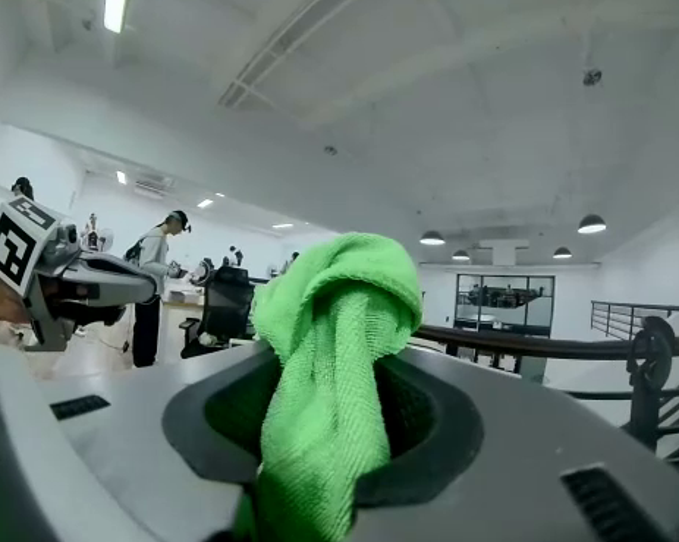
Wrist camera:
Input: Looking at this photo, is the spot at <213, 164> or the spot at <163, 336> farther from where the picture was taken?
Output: the spot at <213, 164>
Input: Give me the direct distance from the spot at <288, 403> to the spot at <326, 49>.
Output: 295 centimetres
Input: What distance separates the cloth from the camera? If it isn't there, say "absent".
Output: 9 centimetres
